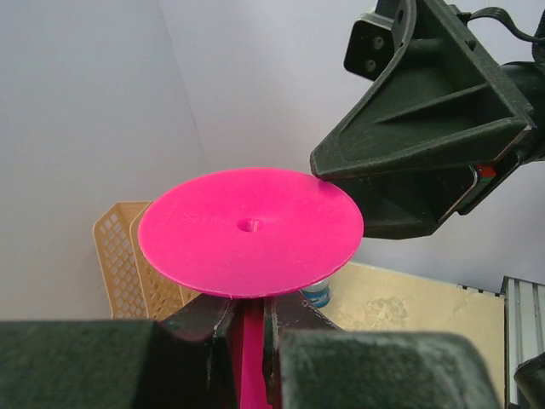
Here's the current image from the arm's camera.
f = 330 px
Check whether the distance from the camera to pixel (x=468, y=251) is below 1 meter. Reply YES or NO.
YES
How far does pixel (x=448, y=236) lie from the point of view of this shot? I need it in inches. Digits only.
27.0
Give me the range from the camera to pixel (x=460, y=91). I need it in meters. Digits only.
0.137
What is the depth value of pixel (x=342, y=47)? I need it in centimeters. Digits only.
60.7
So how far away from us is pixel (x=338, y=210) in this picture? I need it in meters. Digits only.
0.114
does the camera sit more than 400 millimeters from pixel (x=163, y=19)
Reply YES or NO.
YES
